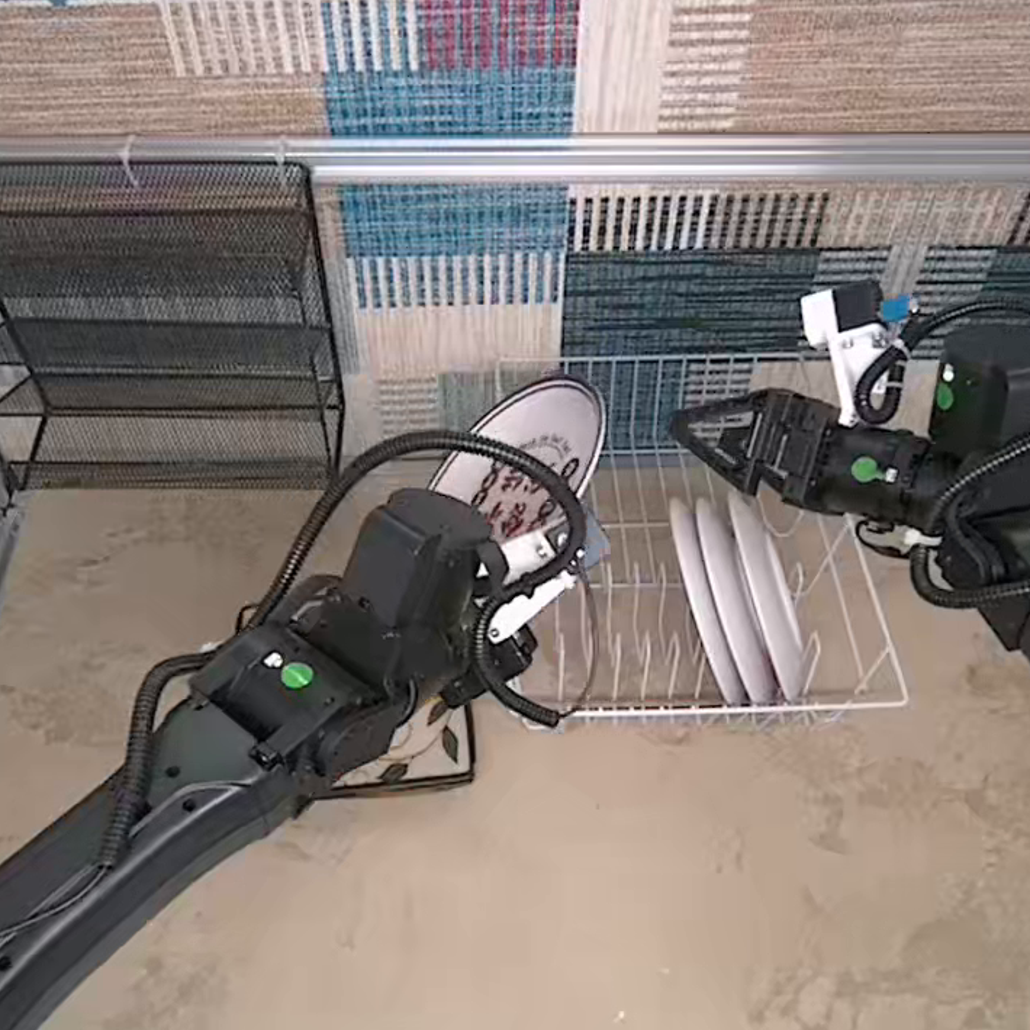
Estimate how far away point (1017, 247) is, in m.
1.068
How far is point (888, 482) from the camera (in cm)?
66.3
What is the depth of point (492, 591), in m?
0.669
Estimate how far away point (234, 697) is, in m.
0.522
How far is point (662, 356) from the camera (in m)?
1.173
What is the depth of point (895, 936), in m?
0.895
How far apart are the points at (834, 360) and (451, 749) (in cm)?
46.5
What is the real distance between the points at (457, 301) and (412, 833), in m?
0.527
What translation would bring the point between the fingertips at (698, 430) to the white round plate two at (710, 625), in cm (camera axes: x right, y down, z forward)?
3.6, 14.2, 13.8
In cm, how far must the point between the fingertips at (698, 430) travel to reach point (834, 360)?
10.6
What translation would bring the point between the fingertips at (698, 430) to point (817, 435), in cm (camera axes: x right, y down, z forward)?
5.3, 1.6, -9.5
